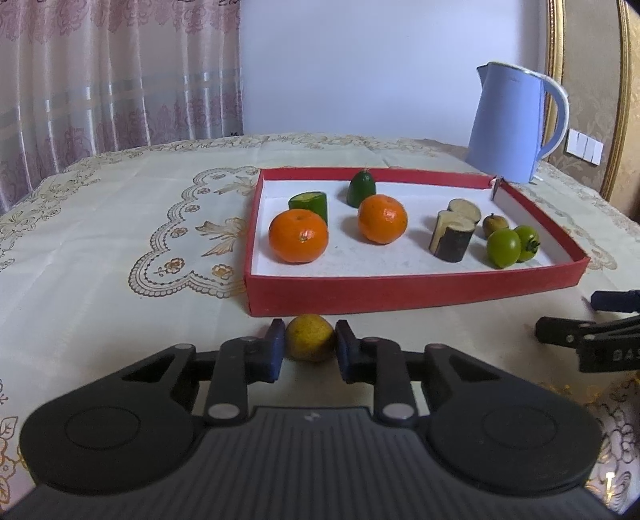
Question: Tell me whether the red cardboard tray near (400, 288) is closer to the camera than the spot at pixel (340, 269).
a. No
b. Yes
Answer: b

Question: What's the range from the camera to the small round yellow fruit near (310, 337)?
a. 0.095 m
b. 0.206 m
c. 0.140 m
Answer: c

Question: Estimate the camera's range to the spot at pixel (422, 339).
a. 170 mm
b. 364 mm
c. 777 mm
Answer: a

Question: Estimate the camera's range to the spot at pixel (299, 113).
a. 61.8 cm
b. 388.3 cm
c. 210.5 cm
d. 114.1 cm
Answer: d

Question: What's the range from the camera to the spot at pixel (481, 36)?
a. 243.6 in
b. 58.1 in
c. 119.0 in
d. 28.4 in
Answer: d

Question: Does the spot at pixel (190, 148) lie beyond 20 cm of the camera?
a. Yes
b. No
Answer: a

